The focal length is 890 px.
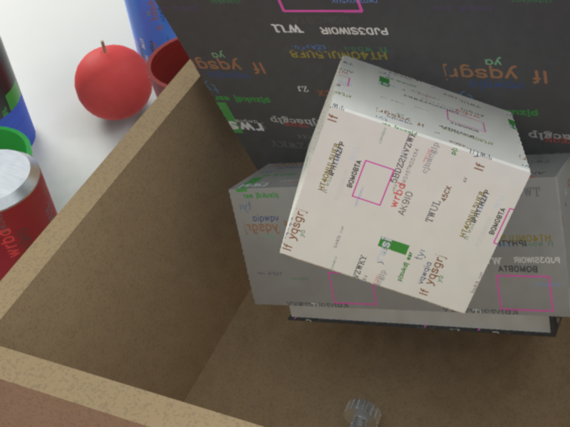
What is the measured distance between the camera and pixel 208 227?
493 millimetres

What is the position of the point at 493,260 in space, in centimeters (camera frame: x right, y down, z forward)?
(9.1, 2.1, 39.1)

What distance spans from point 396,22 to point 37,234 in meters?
0.231

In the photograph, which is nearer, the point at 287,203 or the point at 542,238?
the point at 542,238

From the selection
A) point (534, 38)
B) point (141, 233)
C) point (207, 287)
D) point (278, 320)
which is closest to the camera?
point (534, 38)

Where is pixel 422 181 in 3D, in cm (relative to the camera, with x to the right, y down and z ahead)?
(5.0, -1.2, 32.7)

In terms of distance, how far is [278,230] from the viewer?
1.444 ft

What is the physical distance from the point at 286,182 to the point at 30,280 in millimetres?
137

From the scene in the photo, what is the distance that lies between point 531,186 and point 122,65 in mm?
406

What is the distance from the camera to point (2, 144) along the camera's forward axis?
598 millimetres

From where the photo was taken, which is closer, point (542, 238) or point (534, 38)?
point (534, 38)

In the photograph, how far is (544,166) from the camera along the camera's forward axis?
1.246 feet

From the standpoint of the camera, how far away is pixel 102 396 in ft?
1.011

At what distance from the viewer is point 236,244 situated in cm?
53.4

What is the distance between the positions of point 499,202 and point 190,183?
188 millimetres

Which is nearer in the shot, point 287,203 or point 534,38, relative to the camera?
point 534,38

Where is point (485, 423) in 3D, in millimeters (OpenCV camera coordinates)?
(107, 112, 477)

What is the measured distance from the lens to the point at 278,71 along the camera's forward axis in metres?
0.403

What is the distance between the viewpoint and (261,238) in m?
0.447

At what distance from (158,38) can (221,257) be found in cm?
27.6

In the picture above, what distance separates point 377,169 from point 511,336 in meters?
0.232

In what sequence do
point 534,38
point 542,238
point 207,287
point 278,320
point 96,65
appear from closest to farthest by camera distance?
1. point 534,38
2. point 542,238
3. point 207,287
4. point 278,320
5. point 96,65

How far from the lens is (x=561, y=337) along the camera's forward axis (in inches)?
20.20
